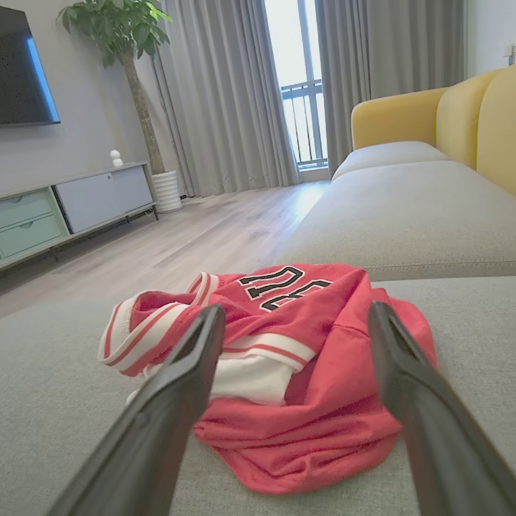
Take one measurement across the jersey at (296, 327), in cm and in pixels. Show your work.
Physical size ≈ 18.2 cm
Edge pixels: (200, 440), (349, 266)
Apparent size = √((349 - 200)² + (440 - 266)²) = 229 px
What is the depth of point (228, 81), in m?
3.514
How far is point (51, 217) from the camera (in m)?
2.109
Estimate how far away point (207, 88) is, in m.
3.583
